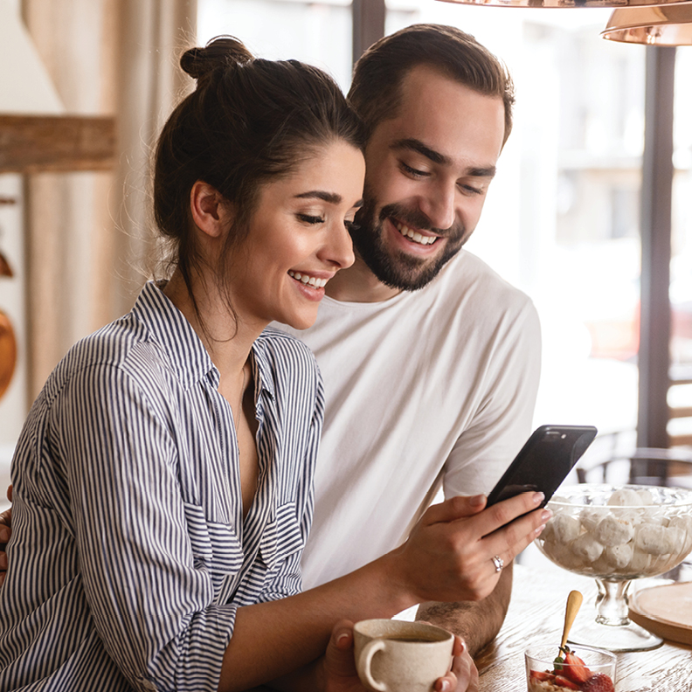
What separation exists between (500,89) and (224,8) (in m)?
2.02

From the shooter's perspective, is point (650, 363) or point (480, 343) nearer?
point (480, 343)

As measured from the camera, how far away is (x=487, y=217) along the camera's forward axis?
382 centimetres

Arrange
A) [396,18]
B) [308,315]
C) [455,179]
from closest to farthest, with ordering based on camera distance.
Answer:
[308,315] < [455,179] < [396,18]

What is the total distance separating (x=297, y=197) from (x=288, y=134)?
3.4 inches

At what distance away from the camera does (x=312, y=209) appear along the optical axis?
1229mm

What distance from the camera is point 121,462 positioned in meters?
1.03

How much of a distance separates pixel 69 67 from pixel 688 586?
2646mm

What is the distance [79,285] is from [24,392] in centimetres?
43

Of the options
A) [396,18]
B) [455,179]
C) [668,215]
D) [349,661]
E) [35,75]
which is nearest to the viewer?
[349,661]

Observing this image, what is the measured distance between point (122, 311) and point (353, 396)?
1.89m

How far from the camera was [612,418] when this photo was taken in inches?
173

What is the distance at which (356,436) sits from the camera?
164 centimetres

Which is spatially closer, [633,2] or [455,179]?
[633,2]

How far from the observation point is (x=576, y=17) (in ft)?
13.3

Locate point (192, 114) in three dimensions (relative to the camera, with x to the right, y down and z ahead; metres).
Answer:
(-0.21, -0.32, 1.27)

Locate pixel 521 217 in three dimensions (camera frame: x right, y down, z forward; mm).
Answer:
(764, -558, 3973)

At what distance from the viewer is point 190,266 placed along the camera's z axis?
1261mm

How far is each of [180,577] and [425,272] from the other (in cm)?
80

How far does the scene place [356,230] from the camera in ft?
5.46

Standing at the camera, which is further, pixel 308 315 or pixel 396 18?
pixel 396 18

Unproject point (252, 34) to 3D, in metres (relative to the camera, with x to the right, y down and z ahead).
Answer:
(-0.35, -1.17, 3.43)

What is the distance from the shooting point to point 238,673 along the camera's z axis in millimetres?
1079
